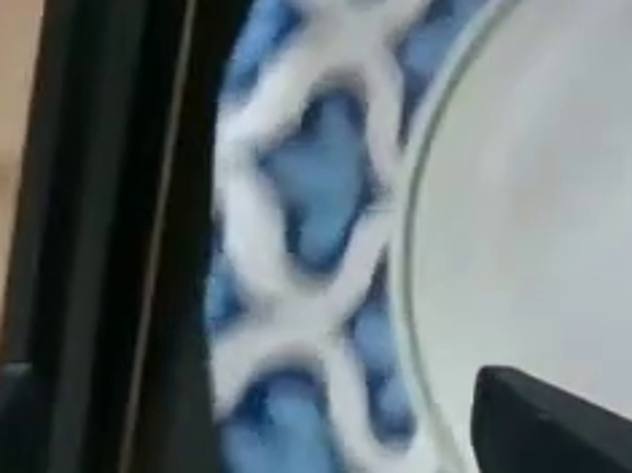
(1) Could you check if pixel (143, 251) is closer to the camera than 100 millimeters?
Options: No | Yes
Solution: No
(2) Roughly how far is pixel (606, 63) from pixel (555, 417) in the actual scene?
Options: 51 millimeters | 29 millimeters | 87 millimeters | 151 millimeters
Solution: 87 millimeters
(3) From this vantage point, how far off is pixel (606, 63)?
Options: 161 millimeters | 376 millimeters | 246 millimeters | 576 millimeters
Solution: 161 millimeters
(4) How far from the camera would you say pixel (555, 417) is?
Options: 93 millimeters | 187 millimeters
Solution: 93 millimeters
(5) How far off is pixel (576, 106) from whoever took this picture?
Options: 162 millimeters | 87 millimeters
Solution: 162 millimeters
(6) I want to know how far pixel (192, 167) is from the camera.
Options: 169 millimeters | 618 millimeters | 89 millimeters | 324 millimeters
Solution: 169 millimeters
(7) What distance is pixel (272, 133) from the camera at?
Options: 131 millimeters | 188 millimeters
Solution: 131 millimeters
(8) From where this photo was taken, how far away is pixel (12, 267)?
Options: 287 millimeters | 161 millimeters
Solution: 161 millimeters
